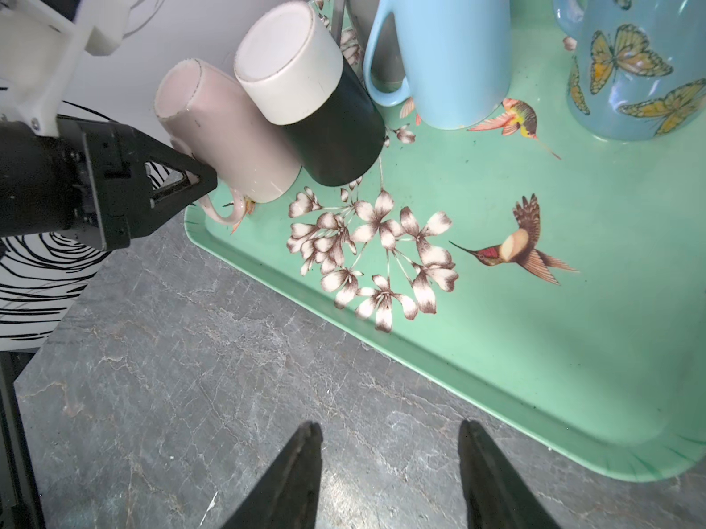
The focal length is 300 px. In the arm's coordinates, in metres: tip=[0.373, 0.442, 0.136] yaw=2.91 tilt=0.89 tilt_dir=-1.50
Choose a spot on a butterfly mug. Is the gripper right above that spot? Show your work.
Butterfly mug: pixel (642, 69)
Where the gripper would land: (449, 411)
Error right in the image ≈ 0.128 m
Error up in the image ≈ 0.164 m
Image right, in the arm's axes = (cos(yaw), sin(yaw)) = (cos(2.91), sin(2.91)) = (-0.973, 0.230)
Image up, in the arm's axes = (-sin(yaw), cos(yaw)) = (-0.230, -0.973)
Move = error right × image right + error up × image up = 0.128 × (-0.973, 0.230) + 0.164 × (-0.230, -0.973) = (-0.162, -0.130) m
Target = tip + move = (0.373, 0.442) + (-0.162, -0.130) = (0.211, 0.312) m
Distance to move = √((-0.162)² + (-0.130)²) = 0.208 m
Lined up (within 0.02 m)? 0.208 ≥ 0.02, so no
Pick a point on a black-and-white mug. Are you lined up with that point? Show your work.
Black-and-white mug: pixel (313, 92)
Where the gripper would land: (449, 411)
Error right in the image ≈ -0.064 m
Error up in the image ≈ 0.193 m
Image right, in the arm's axes = (cos(yaw), sin(yaw)) = (cos(2.91), sin(2.91)) = (-0.973, 0.230)
Image up, in the arm's axes = (-sin(yaw), cos(yaw)) = (-0.230, -0.973)
Move = error right × image right + error up × image up = -0.064 × (-0.973, 0.230) + 0.193 × (-0.230, -0.973) = (0.018, -0.203) m
Target = tip + move = (0.373, 0.442) + (0.018, -0.203) = (0.391, 0.239) m
Distance to move = √(0.018² + (-0.203)²) = 0.204 m
Lined up (within 0.02 m)? 0.204 ≥ 0.02, so no
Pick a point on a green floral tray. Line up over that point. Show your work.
Green floral tray: pixel (620, 346)
Where the gripper would land: (449, 411)
Error right in the image ≈ 0.103 m
Error up in the image ≈ 0.034 m
Image right, in the arm's axes = (cos(yaw), sin(yaw)) = (cos(2.91), sin(2.91)) = (-0.973, 0.230)
Image up, in the arm's axes = (-sin(yaw), cos(yaw)) = (-0.230, -0.973)
Move = error right × image right + error up × image up = 0.103 × (-0.973, 0.230) + 0.034 × (-0.230, -0.973) = (-0.108, -0.009) m
Target = tip + move = (0.373, 0.442) + (-0.108, -0.009) = (0.265, 0.433) m
Distance to move = √((-0.108)² + (-0.009)²) = 0.108 m
Lined up before moving (within 0.02 m)? 0.108 ≥ 0.02, so no
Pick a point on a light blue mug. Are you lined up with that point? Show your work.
Light blue mug: pixel (453, 60)
Where the gripper would land: (449, 411)
Error right in the image ≈ 0.031 m
Error up in the image ≈ 0.210 m
Image right, in the arm's axes = (cos(yaw), sin(yaw)) = (cos(2.91), sin(2.91)) = (-0.973, 0.230)
Image up, in the arm's axes = (-sin(yaw), cos(yaw)) = (-0.230, -0.973)
Move = error right × image right + error up × image up = 0.031 × (-0.973, 0.230) + 0.210 × (-0.230, -0.973) = (-0.078, -0.197) m
Target = tip + move = (0.373, 0.442) + (-0.078, -0.197) = (0.295, 0.245) m
Distance to move = √((-0.078)² + (-0.197)²) = 0.212 m
Lined up (within 0.02 m)? 0.212 ≥ 0.02, so no
